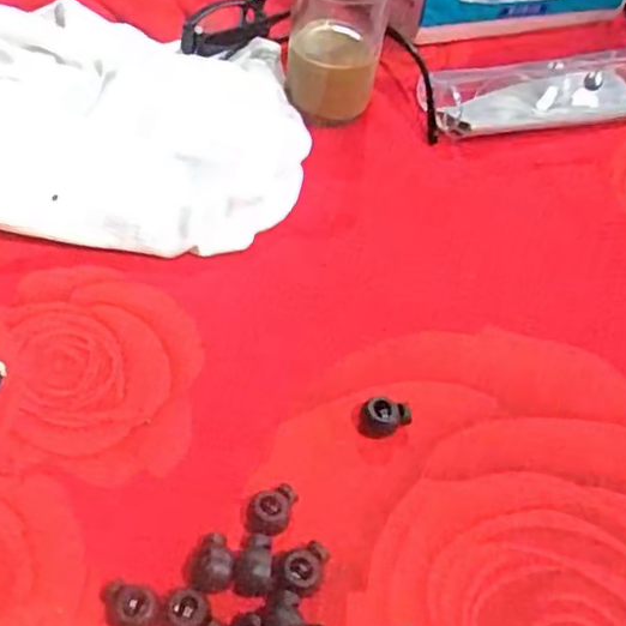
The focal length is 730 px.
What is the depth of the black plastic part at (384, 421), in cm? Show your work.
Edges: (357, 418), (412, 418)
Real size ≈ 2.1 cm
Size in the image = 412 − 357 = 55 px
Depth = focal length × real size ÷ size in the image = 730 × 2.1 ÷ 55 = 27.9 cm
